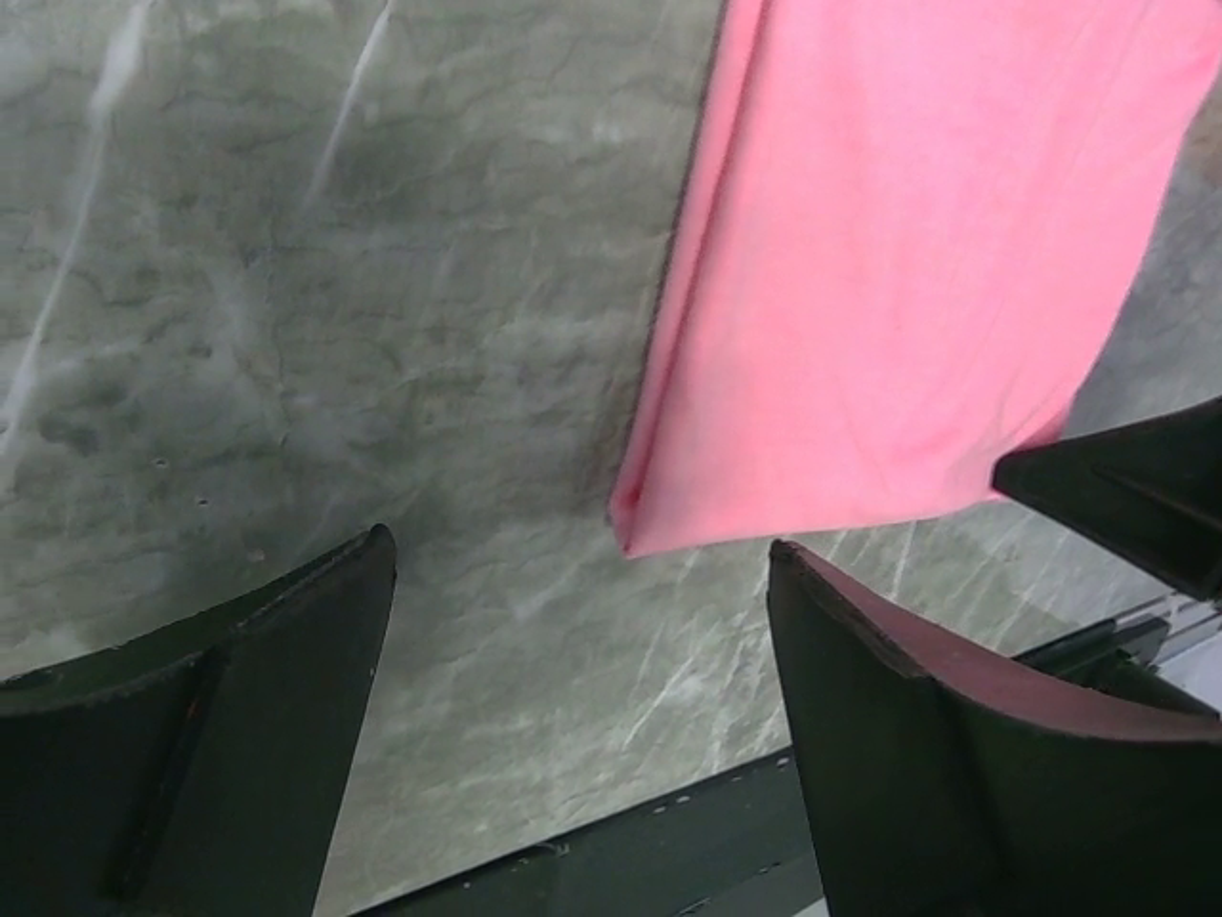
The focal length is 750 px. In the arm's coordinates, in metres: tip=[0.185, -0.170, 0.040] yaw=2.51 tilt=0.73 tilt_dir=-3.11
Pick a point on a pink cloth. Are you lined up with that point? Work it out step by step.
Pink cloth: pixel (927, 186)
Going straight down, the gripper lands at: (504, 489)
Offset right in the picture ≈ 0.127 m
Offset up in the picture ≈ 0.060 m
Picture right, in the arm's axes = (cos(yaw), sin(yaw)) = (cos(2.51), sin(2.51)) = (-0.807, 0.590)
Picture up, in the arm's axes = (-sin(yaw), cos(yaw)) = (-0.590, -0.807)
Move = offset right × picture right + offset up × picture up = 0.127 × (-0.807, 0.590) + 0.060 × (-0.590, -0.807) = (-0.138, 0.027) m
Target = tip + move = (0.185, -0.170) + (-0.138, 0.027) = (0.047, -0.143) m
Length of the move = √((-0.138)² + 0.027²) = 0.141 m
Lined up (within 0.02 m)? 0.141 ≥ 0.02, so no
